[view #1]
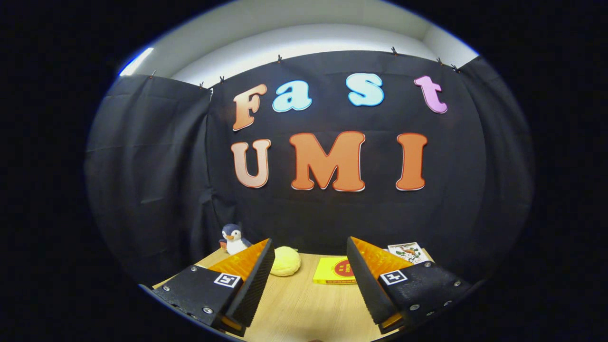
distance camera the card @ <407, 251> Close to 0.480 metres.
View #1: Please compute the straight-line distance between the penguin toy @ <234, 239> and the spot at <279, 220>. It comes to 0.291 metres.
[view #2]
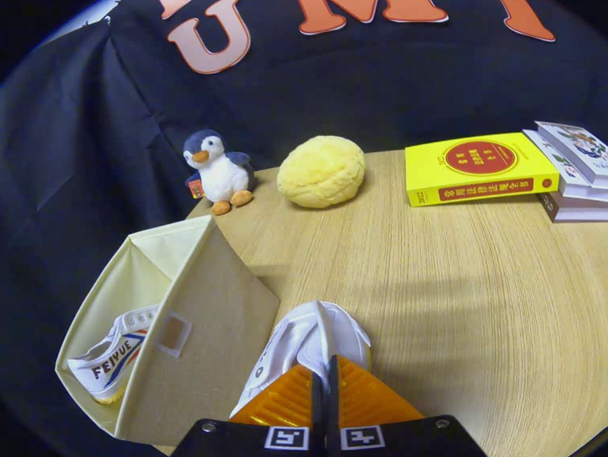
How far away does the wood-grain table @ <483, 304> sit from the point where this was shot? That's 0.229 metres.
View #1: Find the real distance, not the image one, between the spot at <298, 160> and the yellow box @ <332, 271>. About 0.602 metres, straight-line.
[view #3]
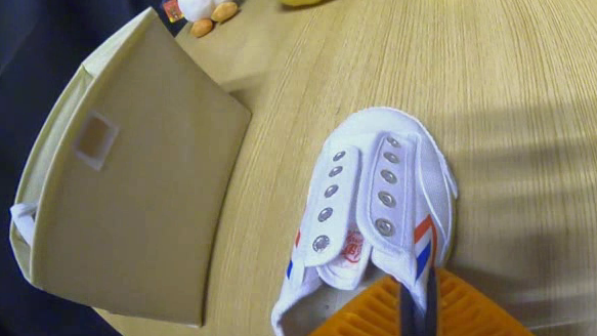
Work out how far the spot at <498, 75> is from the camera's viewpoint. The camera is 0.222 metres from the spot at <498, 75>.
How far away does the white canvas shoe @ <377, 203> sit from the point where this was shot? Looks like 0.153 metres.
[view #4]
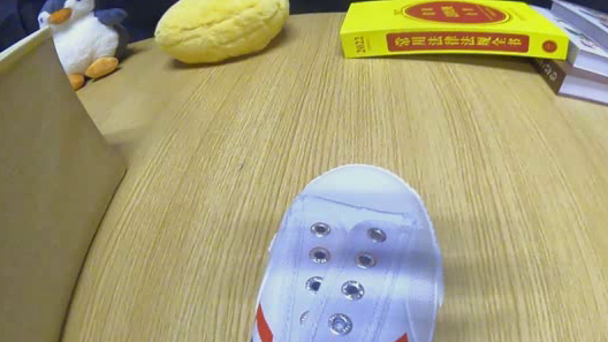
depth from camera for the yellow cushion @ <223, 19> Looks like 0.401 metres.
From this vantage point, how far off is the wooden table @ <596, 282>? I'd say 0.174 metres.
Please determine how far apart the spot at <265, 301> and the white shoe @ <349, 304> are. They're about 0.034 metres apart.
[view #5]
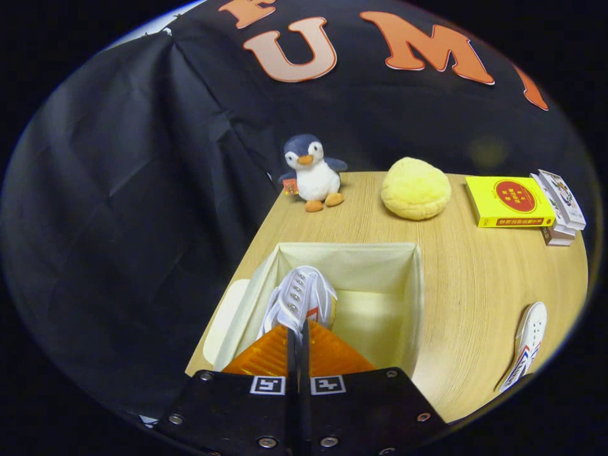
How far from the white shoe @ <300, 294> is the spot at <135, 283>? Looks like 0.691 metres.
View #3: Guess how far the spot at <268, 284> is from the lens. It's roughly 0.253 metres from the lens.
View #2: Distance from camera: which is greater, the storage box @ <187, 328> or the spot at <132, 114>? The spot at <132, 114>, by depth.
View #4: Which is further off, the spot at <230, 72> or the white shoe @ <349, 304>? I'd go with the spot at <230, 72>.
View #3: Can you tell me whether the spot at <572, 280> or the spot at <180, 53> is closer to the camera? The spot at <572, 280> is nearer the lens.
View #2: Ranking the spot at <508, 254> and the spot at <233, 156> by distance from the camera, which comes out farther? I think the spot at <233, 156>.
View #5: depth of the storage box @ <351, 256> It's about 0.246 metres away.
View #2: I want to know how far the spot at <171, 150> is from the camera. The spot at <171, 150> sits about 0.861 metres away.
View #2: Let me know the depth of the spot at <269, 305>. I'd say 0.321 metres.
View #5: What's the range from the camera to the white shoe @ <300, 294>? About 0.161 metres from the camera.
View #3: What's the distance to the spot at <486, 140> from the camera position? 0.207 metres.
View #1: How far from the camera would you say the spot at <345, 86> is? Around 0.662 metres.
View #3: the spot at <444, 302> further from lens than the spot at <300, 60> No
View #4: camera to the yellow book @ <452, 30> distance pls The depth is 0.364 metres.
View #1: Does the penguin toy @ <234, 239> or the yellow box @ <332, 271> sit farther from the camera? The penguin toy is farther.
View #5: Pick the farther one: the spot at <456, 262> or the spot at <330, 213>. The spot at <330, 213> is more distant.
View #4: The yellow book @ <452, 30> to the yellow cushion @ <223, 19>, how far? The distance is about 0.247 metres.
